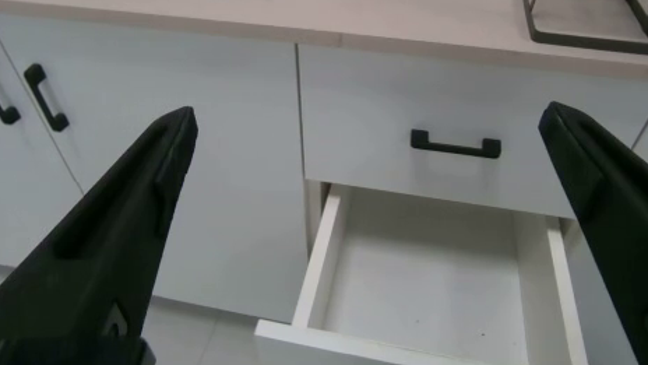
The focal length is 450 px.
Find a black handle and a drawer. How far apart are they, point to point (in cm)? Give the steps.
Black handle: pixel (35, 74), depth ≈ 58.1 cm
Drawer: pixel (439, 294), depth ≈ 70.3 cm
Offset in the image plane ≈ 63.5 cm
Depth offset = 70.3 - 58.1 = 12.2 cm
Total distance = √(offset in the image plane² + depth offset²) = √(63.5² + 12.2²) = 64.7 cm
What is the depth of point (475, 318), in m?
0.677
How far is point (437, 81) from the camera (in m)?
0.492
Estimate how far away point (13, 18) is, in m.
0.542
